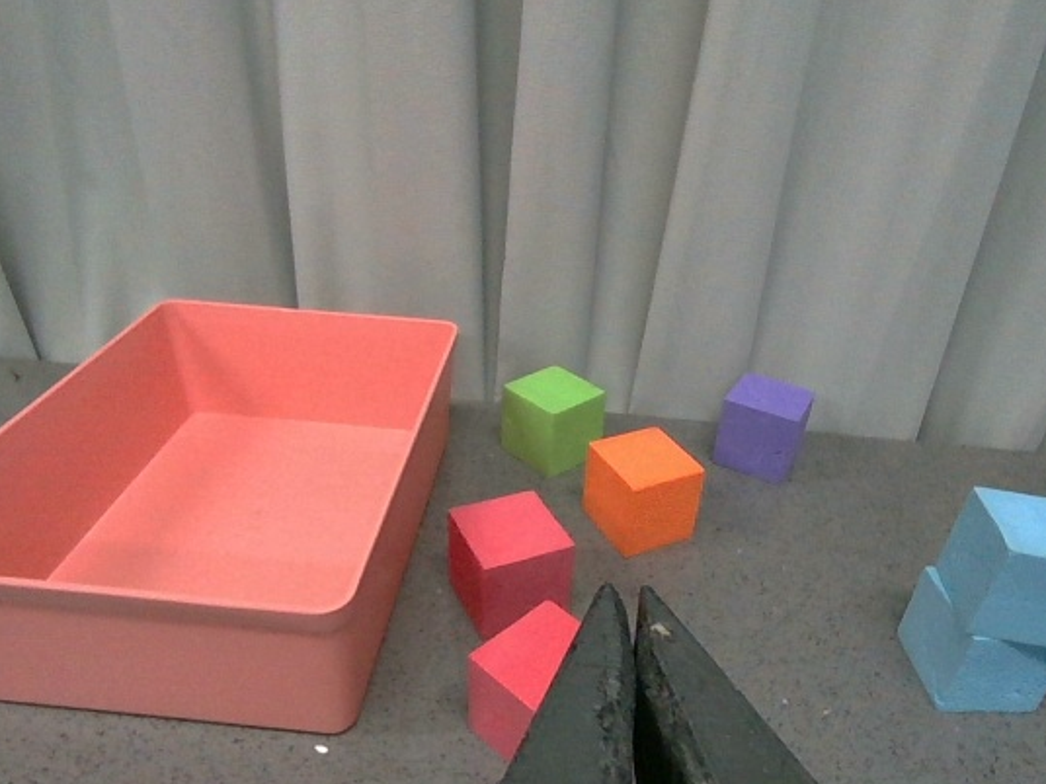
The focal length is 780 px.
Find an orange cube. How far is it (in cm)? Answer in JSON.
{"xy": [643, 480], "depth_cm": 52.4}
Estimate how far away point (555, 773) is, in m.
0.07
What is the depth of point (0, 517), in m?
0.45
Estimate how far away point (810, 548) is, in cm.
57.1
